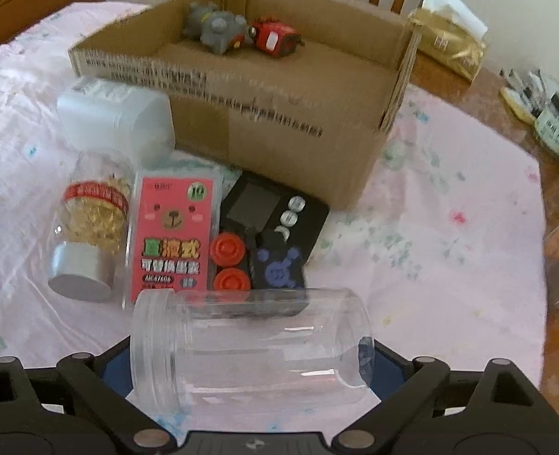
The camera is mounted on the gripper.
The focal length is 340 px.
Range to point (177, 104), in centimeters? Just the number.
22.6
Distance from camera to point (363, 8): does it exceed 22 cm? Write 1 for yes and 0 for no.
1
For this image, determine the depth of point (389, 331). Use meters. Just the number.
0.207
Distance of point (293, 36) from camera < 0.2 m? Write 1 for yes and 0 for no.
0
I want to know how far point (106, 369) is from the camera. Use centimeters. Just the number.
8.9
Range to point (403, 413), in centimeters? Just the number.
6.2
